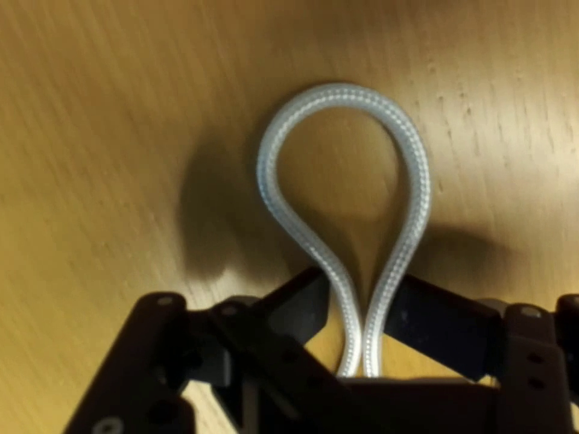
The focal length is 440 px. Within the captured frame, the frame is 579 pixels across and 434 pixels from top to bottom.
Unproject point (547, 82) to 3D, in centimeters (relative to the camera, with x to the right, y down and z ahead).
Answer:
(7.4, -3.9, 13.1)

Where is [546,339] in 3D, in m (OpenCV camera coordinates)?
(0.062, 0.030, 0.110)

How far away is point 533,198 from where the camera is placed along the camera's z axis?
0.143 meters

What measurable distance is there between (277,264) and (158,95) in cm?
6.7

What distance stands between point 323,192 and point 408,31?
0.171ft

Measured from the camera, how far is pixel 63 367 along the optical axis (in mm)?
168

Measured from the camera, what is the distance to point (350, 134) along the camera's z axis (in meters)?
0.136

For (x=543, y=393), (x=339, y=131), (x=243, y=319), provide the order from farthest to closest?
(x=339, y=131) > (x=243, y=319) > (x=543, y=393)

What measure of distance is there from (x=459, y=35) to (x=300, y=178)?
0.060 meters

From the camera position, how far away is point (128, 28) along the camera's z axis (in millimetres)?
126

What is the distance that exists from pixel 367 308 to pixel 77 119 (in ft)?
0.376

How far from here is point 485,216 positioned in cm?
14.6

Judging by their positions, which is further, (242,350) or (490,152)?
(490,152)

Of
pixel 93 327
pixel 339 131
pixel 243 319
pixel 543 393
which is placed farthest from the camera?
pixel 93 327

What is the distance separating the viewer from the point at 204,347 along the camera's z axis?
0.336 ft

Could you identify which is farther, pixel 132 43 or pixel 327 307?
pixel 327 307

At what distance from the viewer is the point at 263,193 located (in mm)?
141

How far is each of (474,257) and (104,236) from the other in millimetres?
125

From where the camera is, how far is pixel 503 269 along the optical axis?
0.152 m

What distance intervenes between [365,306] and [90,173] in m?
0.104

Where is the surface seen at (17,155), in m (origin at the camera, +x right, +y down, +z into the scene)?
(-0.088, -0.020, 0.139)

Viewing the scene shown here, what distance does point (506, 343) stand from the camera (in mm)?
103

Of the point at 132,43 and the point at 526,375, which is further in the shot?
the point at 132,43
